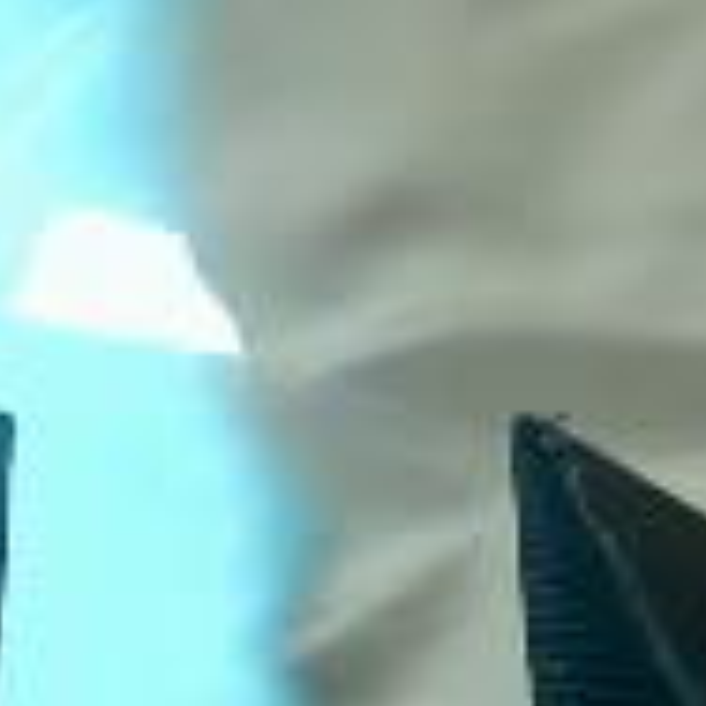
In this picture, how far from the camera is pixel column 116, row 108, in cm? 22.6
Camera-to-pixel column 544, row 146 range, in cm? 25.3
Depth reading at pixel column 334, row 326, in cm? 26.4
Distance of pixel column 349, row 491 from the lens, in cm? 28.9
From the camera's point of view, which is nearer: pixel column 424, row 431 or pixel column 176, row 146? pixel column 176, row 146
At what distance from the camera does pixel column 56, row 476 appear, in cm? 26.5
